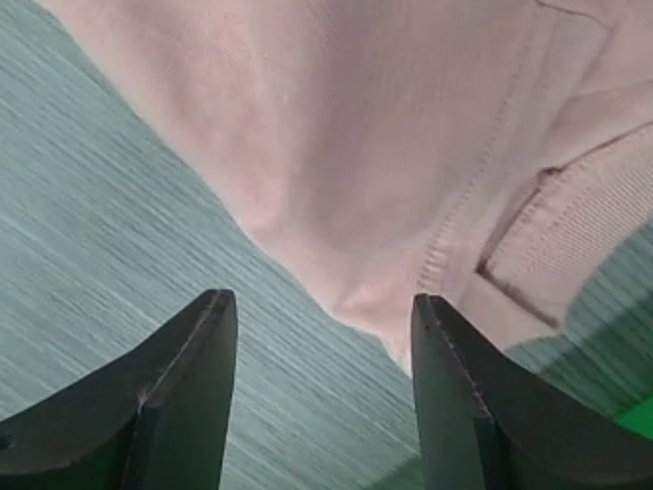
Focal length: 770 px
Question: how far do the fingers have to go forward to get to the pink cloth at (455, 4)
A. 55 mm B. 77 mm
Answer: A.

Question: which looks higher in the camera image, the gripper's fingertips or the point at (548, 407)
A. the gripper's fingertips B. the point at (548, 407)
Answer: A.

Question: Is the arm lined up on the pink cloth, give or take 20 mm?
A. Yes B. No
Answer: B.

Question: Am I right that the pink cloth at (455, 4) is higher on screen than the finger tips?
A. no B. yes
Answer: B.

